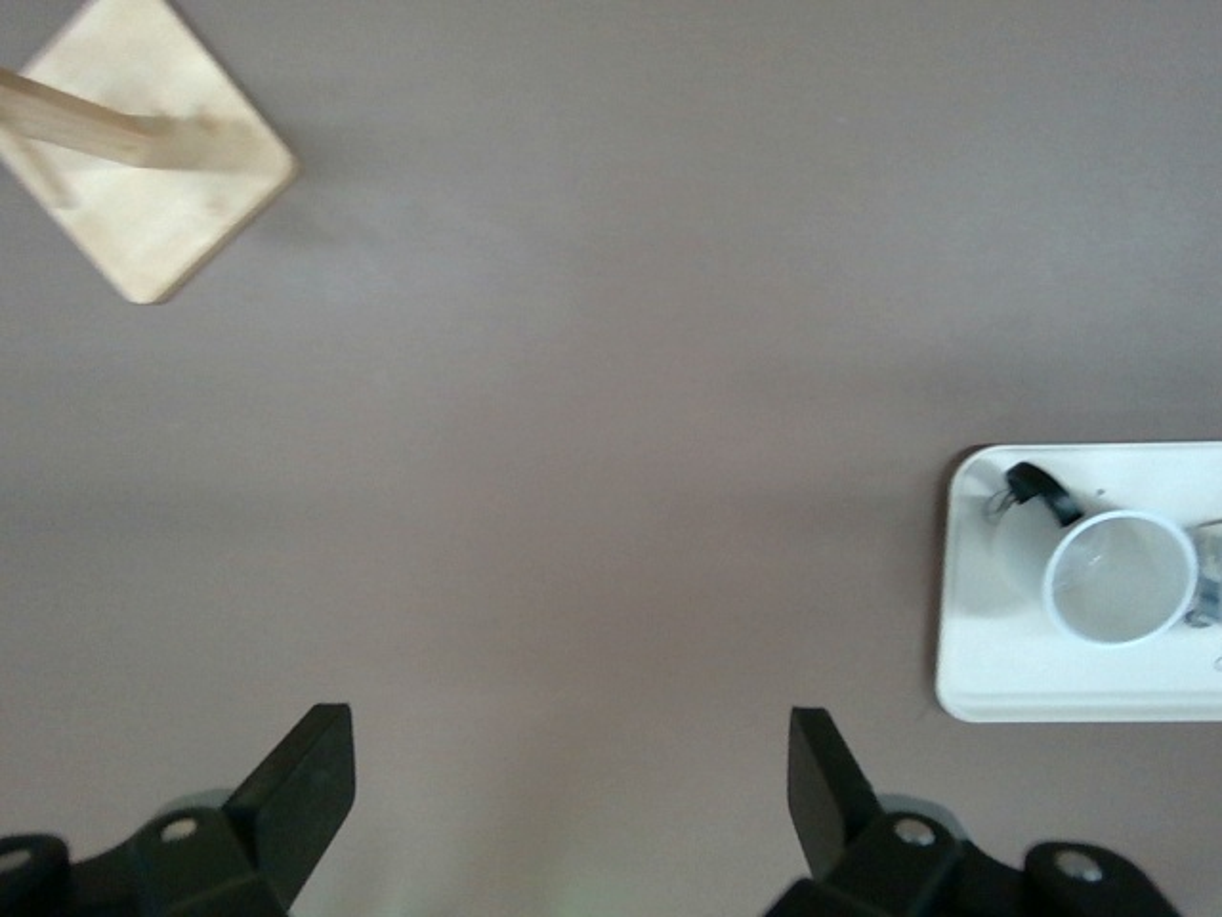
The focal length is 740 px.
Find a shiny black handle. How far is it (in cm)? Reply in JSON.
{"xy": [1028, 482], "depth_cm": 49.0}
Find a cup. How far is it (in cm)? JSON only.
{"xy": [1110, 574], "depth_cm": 53.7}
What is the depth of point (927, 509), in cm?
55.3
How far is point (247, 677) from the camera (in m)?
0.601
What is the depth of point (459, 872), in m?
0.633
